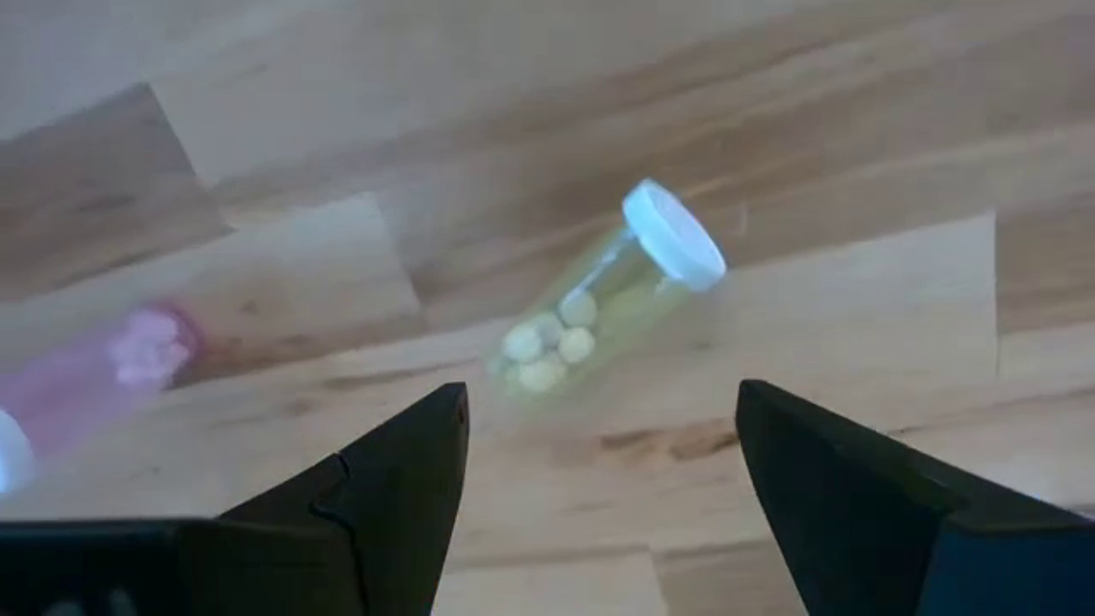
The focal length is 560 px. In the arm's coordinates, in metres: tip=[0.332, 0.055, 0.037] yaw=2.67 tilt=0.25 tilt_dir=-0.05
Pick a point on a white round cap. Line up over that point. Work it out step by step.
White round cap: pixel (674, 238)
Going straight down, the gripper lands at: (636, 307)
Error right in the image ≈ 0.008 m
Error up in the image ≈ 0.026 m
Image right, in the arm's axes = (cos(yaw), sin(yaw)) = (cos(2.67), sin(2.67)) = (-0.891, 0.454)
Image up, in the arm's axes = (-sin(yaw), cos(yaw)) = (-0.454, -0.891)
Move = error right * image right + error up * image up = 0.008 * (-0.891, 0.454) + 0.026 * (-0.454, -0.891) = (-0.019, -0.020) m
New position = tip + move = (0.332, 0.055) + (-0.019, -0.020) = (0.313, 0.035) m
Length of the move = sqrt((-0.019)^2 + (-0.020)^2) = 0.028 m
Lined up to begin with (within 0.02 m)? 0.028 >= 0.02, so no
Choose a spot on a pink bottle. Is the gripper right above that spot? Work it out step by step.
Pink bottle: pixel (86, 385)
Going straight down, the gripper lands at: (636, 307)
Error right in the image ≈ -0.141 m
Error up in the image ≈ -0.019 m
Image right, in the arm's axes = (cos(yaw), sin(yaw)) = (cos(2.67), sin(2.67)) = (-0.891, 0.454)
Image up, in the arm's axes = (-sin(yaw), cos(yaw)) = (-0.454, -0.891)
Move = error right * image right + error up * image up = -0.141 * (-0.891, 0.454) + (-0.019) * (-0.454, -0.891) = (0.134, -0.047) m
New position = tip + move = (0.332, 0.055) + (0.134, -0.047) = (0.466, 0.008) m
Length of the move = sqrt(0.134^2 + (-0.047)^2) = 0.142 m
Lined up (within 0.02 m)? 0.142 >= 0.02, so no
